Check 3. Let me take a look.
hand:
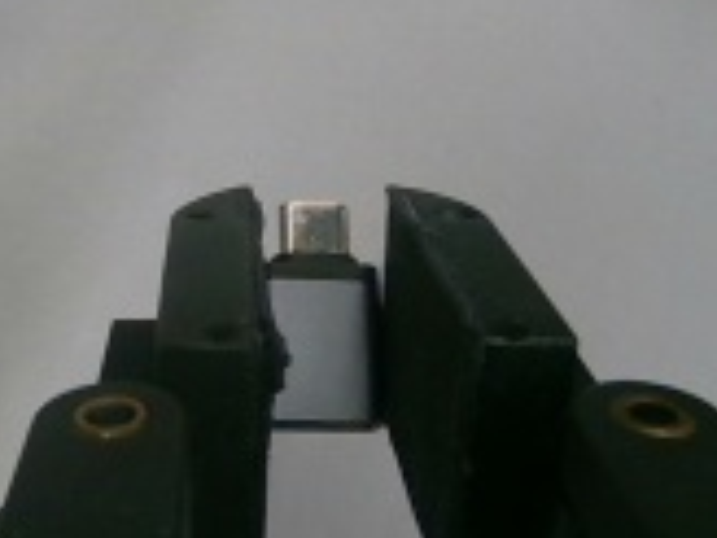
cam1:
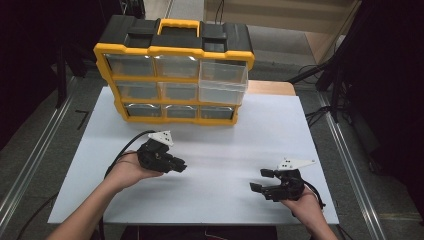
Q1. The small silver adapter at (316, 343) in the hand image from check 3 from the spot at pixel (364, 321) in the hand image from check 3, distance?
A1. I'd say 0.6 centimeters.

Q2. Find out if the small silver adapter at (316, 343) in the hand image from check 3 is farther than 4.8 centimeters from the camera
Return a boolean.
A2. true

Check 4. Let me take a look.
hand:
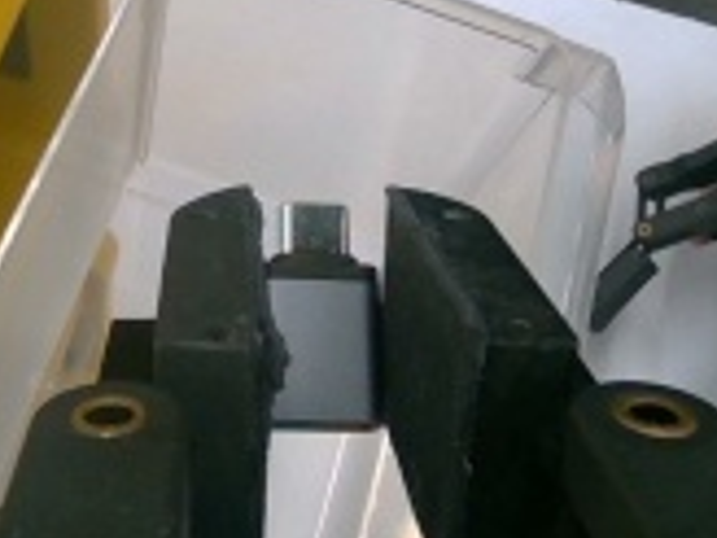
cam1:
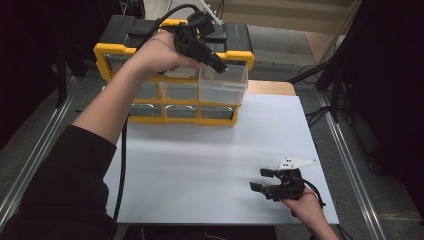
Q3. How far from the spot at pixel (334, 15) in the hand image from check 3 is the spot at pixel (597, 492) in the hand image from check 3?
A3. Estimated: 16.1 centimeters.

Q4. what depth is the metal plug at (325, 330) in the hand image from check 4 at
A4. I'd estimate 10.0 centimeters.

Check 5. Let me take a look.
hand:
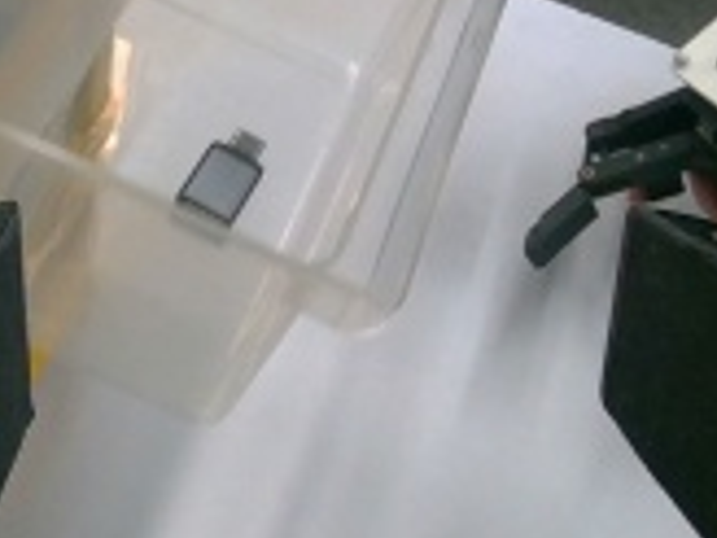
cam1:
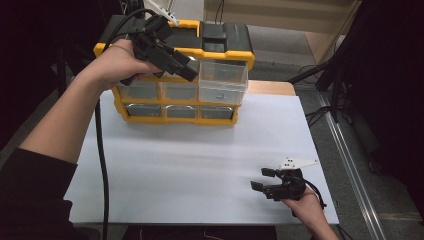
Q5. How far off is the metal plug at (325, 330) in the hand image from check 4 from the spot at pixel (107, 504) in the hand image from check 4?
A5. About 4.2 centimeters.

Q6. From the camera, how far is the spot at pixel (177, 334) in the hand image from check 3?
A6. Roughly 7.8 centimeters.

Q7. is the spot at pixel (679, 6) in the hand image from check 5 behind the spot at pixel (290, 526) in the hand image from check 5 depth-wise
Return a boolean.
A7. true

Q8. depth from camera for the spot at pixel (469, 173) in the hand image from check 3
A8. Estimated at 21.0 centimeters.

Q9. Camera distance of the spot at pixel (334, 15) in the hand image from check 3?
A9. About 21.3 centimeters.

